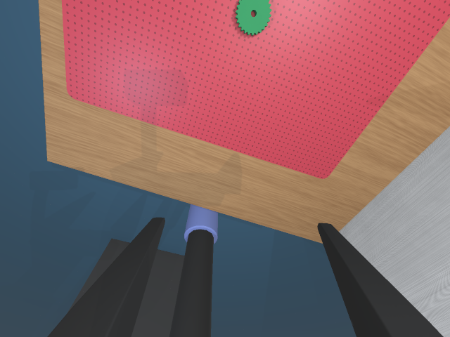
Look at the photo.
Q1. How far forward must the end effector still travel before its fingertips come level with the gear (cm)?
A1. 27.1

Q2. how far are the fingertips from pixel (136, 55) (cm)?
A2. 32.8

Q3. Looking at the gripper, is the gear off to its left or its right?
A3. right

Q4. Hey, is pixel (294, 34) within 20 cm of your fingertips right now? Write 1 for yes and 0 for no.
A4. 0

